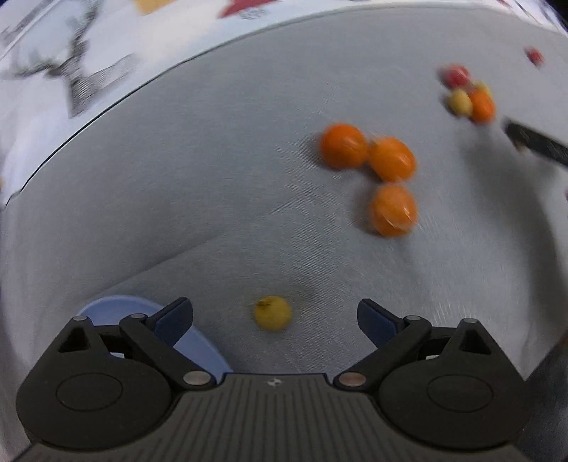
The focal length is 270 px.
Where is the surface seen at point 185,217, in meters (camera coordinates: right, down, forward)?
(-0.077, -0.016, 0.213)

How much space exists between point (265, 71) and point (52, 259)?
30.8cm

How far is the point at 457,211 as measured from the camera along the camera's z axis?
0.195m

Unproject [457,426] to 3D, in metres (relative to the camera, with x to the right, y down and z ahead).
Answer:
(0.039, 0.041, 0.035)

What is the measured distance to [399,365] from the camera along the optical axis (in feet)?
0.216

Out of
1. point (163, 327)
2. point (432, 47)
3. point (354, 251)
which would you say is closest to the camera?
point (163, 327)

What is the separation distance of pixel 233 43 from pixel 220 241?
0.226 m

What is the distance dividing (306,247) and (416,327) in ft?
0.404

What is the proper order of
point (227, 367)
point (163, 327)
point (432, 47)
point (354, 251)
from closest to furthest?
point (163, 327)
point (227, 367)
point (354, 251)
point (432, 47)

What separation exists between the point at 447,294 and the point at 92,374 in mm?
236

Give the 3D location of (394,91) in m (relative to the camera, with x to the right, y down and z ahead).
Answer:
(0.118, -0.145, 0.216)

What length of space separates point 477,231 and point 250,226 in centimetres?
20.5

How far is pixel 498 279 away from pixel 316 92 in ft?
0.816

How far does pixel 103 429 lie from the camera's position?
34 millimetres

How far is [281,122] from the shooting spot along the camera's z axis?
21.9 cm

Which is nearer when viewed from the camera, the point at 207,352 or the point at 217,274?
the point at 207,352

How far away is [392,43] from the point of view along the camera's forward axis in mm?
225

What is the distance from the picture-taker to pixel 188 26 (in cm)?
24.5

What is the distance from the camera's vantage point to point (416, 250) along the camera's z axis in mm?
194

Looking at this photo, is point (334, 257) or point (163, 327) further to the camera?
point (334, 257)

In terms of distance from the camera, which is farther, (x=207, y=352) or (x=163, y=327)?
(x=207, y=352)

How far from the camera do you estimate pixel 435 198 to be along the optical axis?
19.9cm

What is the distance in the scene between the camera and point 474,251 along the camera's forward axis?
7.41 inches
